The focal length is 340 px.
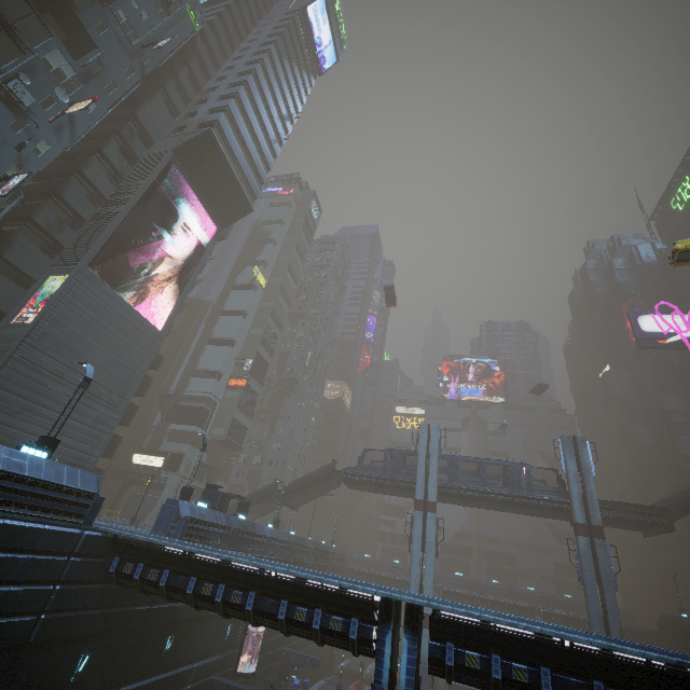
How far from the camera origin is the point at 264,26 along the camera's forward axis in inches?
1991

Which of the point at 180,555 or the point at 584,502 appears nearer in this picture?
the point at 180,555

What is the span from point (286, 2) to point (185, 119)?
123 ft

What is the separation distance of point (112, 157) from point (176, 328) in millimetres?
34959

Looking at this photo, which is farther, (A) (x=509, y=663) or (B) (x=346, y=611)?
(B) (x=346, y=611)

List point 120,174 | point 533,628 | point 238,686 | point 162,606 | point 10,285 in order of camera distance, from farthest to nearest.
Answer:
1. point 120,174
2. point 10,285
3. point 238,686
4. point 162,606
5. point 533,628

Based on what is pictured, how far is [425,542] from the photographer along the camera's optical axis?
33.2 m

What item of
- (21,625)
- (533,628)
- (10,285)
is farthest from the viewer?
(10,285)

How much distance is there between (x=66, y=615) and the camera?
539 inches

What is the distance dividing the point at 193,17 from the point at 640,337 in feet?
229

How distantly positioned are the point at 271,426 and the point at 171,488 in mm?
29526

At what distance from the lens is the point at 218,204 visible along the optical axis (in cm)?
3781

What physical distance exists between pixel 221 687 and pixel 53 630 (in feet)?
47.0

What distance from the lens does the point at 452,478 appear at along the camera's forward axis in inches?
1425

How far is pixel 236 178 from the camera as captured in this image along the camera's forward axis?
122 feet

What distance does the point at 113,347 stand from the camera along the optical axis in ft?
89.7

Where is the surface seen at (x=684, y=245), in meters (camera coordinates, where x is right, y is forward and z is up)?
(20.30, 20.66, 5.97)

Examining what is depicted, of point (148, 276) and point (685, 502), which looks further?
point (148, 276)

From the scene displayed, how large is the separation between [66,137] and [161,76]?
15.7 metres

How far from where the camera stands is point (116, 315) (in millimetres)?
27547

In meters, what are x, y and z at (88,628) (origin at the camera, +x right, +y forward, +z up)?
(-10.80, 14.55, -11.93)

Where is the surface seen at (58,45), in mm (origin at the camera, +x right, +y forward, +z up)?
(-20327, 24500, 21246)

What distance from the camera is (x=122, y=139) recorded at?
103 feet
